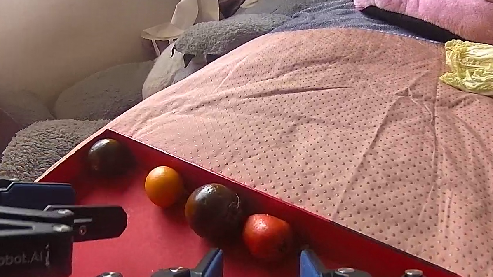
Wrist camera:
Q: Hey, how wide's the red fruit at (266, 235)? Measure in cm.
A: Something like 3.1cm.
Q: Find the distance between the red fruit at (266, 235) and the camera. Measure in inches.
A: Estimated at 7.1in.
